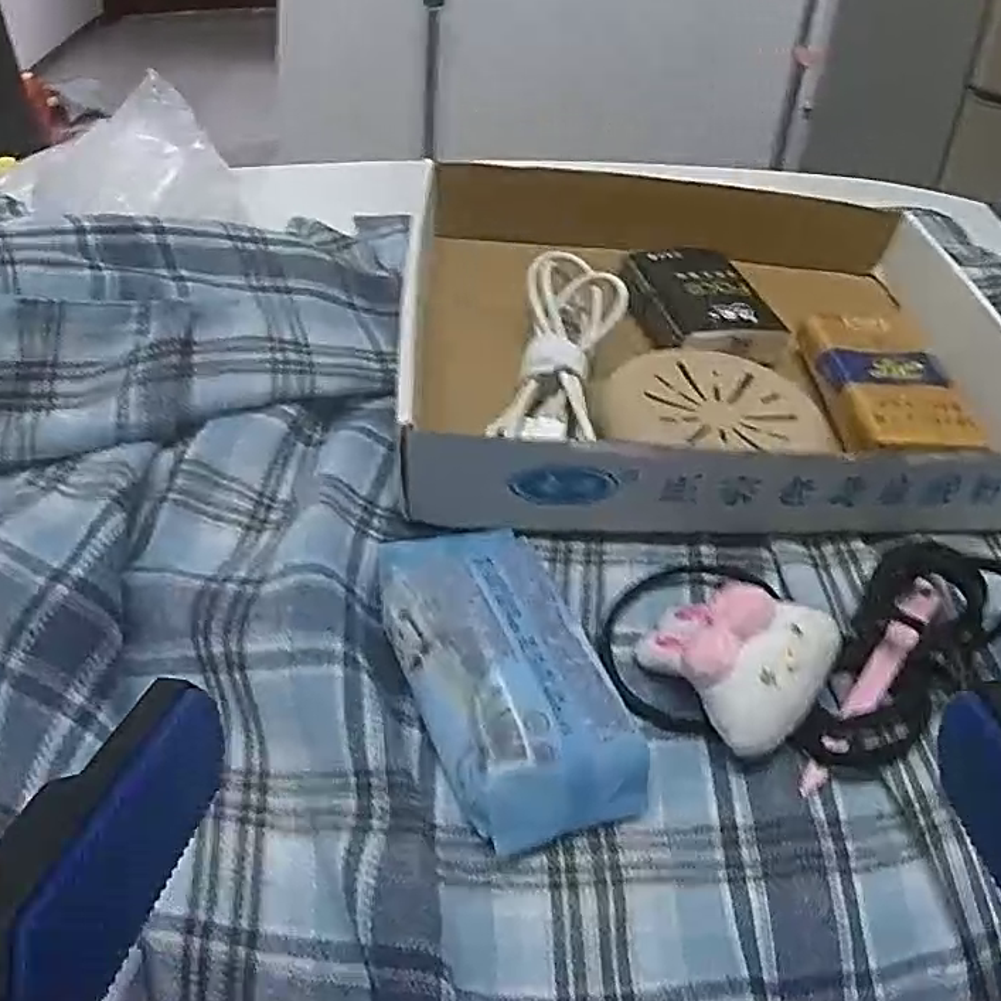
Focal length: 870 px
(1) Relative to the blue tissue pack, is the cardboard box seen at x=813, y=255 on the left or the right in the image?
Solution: right
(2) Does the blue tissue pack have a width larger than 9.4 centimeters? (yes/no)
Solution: No
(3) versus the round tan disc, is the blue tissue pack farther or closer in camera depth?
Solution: closer
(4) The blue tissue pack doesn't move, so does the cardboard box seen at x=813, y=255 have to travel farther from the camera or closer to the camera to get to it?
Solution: closer
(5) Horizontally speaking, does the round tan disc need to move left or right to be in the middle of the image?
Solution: left
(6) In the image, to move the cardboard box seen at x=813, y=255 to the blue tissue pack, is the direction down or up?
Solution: down
